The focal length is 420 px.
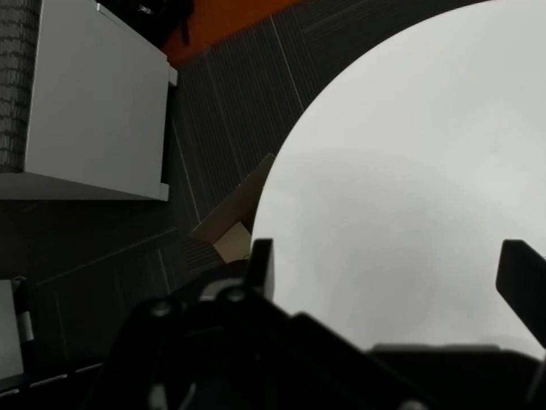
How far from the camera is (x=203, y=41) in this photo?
4.707 feet

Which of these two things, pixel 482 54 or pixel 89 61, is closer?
pixel 482 54

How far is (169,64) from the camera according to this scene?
1.469 metres

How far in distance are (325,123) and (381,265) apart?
18.0 cm

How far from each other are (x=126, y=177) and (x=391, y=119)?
0.902 m

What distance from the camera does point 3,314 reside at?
1.470 metres

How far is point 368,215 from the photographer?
467mm

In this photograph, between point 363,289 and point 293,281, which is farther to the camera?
point 293,281

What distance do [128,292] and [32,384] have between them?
0.367 m

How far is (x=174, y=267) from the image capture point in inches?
53.40

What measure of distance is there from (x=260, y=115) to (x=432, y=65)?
34.84 inches

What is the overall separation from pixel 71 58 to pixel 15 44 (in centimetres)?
12.6

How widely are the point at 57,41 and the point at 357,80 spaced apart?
79.7 cm

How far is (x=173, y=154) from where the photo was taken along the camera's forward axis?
139.8 cm

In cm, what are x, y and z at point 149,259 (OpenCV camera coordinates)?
(-39.8, 17.7, 139.7)

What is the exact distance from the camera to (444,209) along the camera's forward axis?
0.438m

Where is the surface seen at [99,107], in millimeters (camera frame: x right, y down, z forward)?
(-438, -248, 1101)

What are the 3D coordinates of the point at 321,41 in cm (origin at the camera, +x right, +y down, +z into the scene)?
(14.9, -50.2, 127.9)

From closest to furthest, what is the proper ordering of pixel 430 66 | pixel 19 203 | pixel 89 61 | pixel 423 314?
pixel 423 314, pixel 430 66, pixel 89 61, pixel 19 203

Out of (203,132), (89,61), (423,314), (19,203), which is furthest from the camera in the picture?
(19,203)

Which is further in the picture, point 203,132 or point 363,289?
point 203,132

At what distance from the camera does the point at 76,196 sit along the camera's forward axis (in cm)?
132.2

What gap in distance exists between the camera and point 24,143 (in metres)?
0.917
